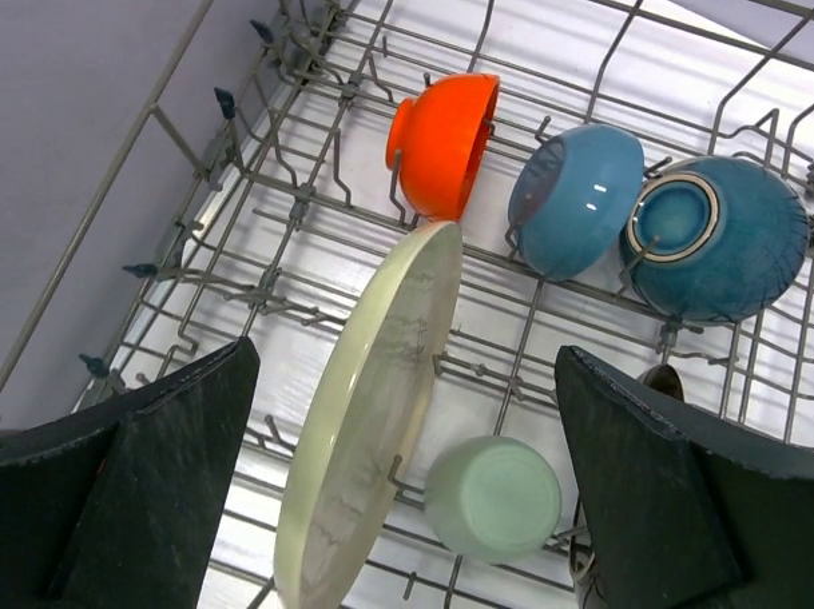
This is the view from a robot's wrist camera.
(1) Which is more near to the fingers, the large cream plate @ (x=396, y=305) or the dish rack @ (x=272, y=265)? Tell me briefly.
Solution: Nearer: the large cream plate
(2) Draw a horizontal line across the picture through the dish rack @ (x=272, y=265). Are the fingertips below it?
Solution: Yes.
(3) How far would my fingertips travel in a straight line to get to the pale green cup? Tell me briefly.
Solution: 14.5 cm away.
